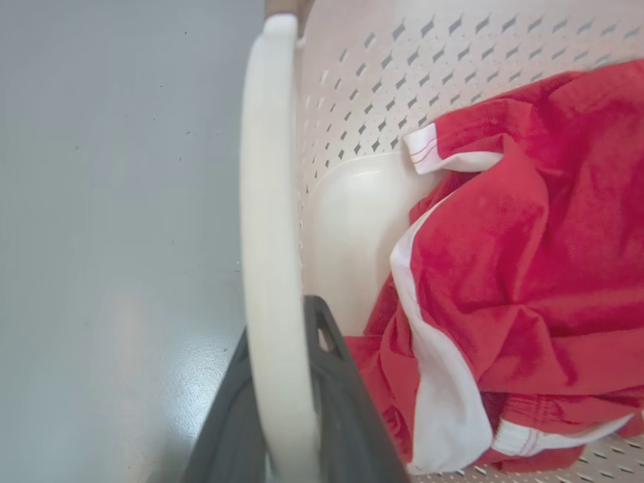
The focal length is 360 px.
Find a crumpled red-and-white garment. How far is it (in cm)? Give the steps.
Pixel: (563, 256)
Endpoints: (528, 85), (590, 442)
Span in pixels = √((590 - 528)² + (442 - 85)²) = 362 px
Actual span ≈ 17.1 cm
Distance from the camera = focal length · actual span / span in pixels = 360 · 17.1 / 362 = 17.0 cm
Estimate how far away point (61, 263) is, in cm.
39.3
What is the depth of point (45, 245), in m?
0.395
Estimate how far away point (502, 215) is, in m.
0.161
